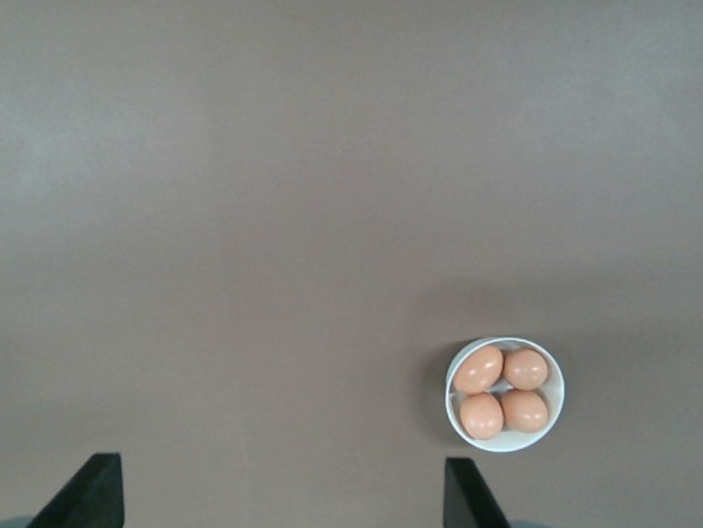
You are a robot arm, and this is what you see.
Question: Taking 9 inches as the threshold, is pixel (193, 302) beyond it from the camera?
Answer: yes

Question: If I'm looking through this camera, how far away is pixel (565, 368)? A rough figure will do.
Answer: approximately 23 inches

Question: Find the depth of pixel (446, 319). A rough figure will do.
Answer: approximately 23 inches

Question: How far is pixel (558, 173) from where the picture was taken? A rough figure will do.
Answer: approximately 22 inches

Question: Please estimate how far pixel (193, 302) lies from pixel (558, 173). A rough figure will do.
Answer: approximately 15 inches

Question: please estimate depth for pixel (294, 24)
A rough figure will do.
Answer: approximately 21 inches

